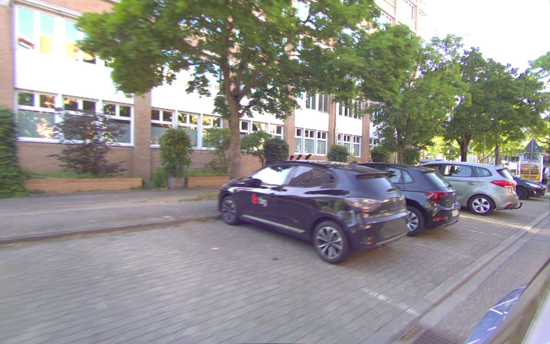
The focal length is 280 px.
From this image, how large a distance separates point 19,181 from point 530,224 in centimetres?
1415

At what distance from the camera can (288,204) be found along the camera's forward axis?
187 inches

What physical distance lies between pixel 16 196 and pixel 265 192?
7.80m

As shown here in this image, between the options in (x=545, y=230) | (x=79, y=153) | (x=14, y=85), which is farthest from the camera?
(x=14, y=85)

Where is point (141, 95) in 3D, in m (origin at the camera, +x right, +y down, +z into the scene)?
(-3.52, -1.91, 7.69)

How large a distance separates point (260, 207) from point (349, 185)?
186 centimetres

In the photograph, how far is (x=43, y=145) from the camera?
12824 millimetres

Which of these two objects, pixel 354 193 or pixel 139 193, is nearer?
pixel 354 193

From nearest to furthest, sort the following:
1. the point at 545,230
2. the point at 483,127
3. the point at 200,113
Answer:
the point at 545,230, the point at 200,113, the point at 483,127

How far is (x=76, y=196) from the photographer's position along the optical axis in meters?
8.56

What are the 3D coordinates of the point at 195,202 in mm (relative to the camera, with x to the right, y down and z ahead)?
(-2101, 906, 7887)

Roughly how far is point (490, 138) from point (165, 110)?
32.6 meters

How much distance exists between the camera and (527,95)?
65.8ft

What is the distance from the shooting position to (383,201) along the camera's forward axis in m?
4.07

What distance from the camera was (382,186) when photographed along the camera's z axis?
426 cm

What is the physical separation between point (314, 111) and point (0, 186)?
68.1 ft

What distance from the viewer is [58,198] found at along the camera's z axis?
8152 mm

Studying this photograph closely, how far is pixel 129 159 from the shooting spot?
595 inches

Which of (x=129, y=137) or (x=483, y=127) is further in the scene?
(x=483, y=127)

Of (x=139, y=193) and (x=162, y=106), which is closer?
(x=139, y=193)

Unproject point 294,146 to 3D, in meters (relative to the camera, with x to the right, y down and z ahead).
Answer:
(1.85, -1.73, 22.46)

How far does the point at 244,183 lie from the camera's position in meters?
5.87

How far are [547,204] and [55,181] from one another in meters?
18.5
